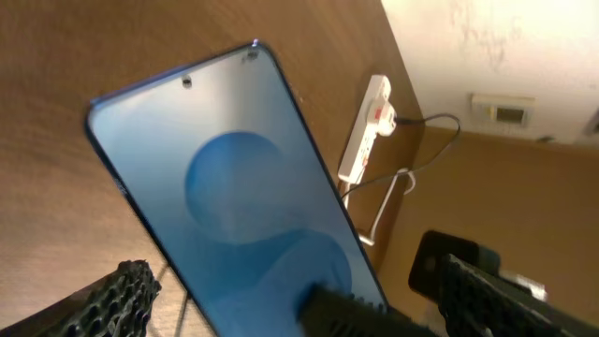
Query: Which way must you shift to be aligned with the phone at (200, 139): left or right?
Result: left
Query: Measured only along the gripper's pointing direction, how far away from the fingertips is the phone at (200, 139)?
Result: Still 35 millimeters.
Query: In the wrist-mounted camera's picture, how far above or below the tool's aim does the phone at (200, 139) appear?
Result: The phone at (200, 139) is 33 millimeters up.
